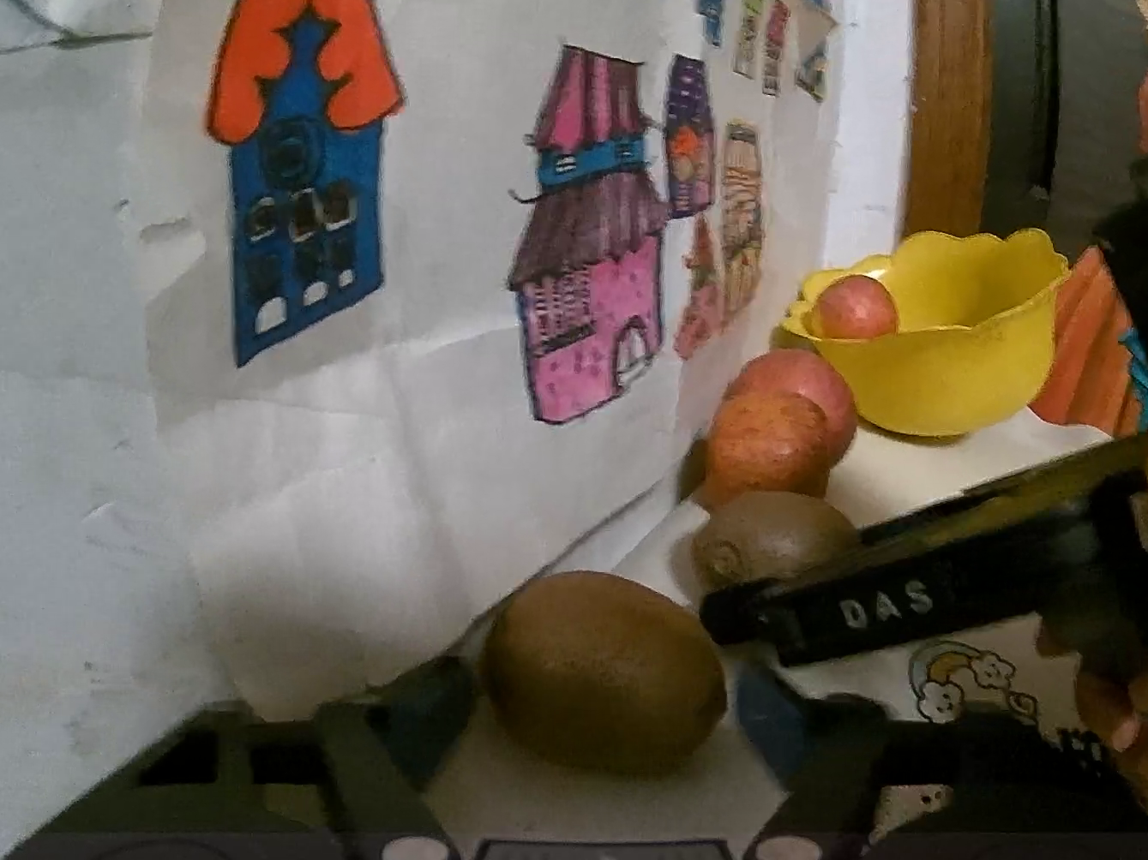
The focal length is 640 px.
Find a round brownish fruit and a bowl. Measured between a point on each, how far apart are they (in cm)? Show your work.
Round brownish fruit: at (604, 677), depth ≈ 14.5 cm
Bowl: at (970, 352), depth ≈ 31.7 cm
Gap in the image plane ≈ 25.3 cm
Depth gap = 31.7 - 14.5 = 17.2 cm
Total distance = √(gap in the image plane² + depth gap²) = √(25.3² + 17.2²) = 30.6 cm
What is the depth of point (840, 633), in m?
0.131
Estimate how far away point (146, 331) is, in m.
0.075
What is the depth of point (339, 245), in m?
0.103
